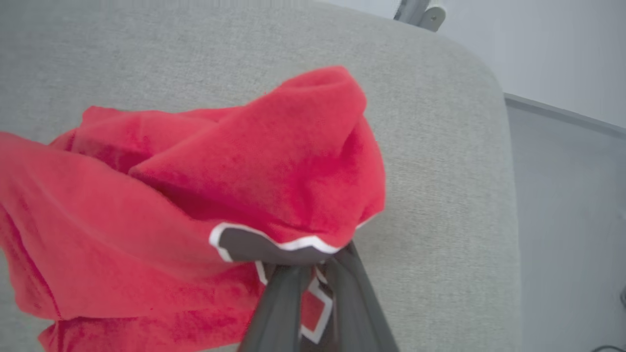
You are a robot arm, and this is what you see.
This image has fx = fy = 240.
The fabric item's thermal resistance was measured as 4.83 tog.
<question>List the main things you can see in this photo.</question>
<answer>crumpled fabric, grey padded-looking surface, dark gripper fingers, pale floor</answer>
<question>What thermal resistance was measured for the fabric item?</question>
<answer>The fabric item's thermal resistance was measured as 4.83 tog.</answer>
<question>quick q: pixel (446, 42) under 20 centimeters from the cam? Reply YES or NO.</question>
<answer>NO</answer>
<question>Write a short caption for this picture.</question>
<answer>Gripper reaching for a crumpled red cloth</answer>
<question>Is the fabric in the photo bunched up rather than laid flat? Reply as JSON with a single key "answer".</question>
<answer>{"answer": "yes"}</answer>
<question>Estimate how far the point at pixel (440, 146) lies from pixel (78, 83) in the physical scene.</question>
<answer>~32.4 centimeters</answer>
